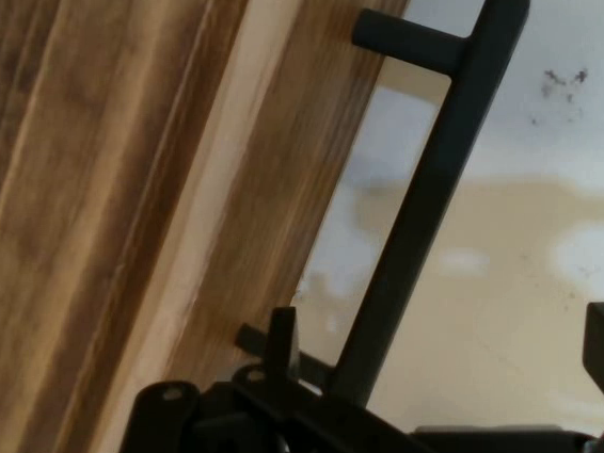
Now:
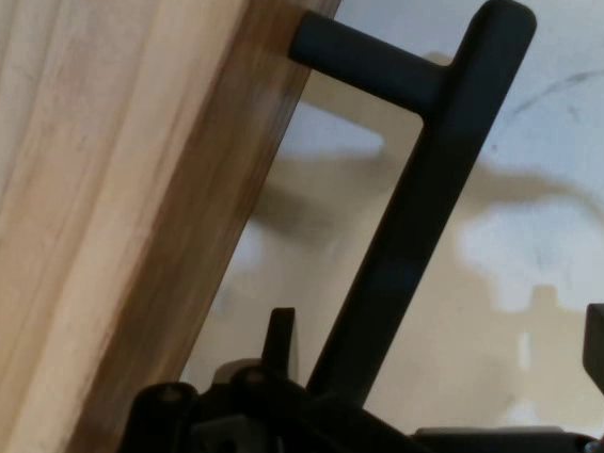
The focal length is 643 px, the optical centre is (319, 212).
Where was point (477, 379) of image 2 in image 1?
out of view
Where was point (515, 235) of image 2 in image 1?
out of view
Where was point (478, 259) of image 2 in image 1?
out of view
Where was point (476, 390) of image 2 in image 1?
out of view
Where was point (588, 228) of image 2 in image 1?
out of view
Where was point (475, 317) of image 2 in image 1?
out of view
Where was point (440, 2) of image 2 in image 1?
out of view
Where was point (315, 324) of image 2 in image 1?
out of view
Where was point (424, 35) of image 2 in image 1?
out of view
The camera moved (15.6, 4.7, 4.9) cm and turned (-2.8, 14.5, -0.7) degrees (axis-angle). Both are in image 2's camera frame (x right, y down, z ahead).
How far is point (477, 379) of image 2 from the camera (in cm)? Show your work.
Same point in image 1: out of view, so can't triangulate
Depth by eye ≈ 23.4 cm
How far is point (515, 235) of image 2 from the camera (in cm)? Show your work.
Same point in image 1: out of view, so can't triangulate
Depth by eye ≈ 22.9 cm
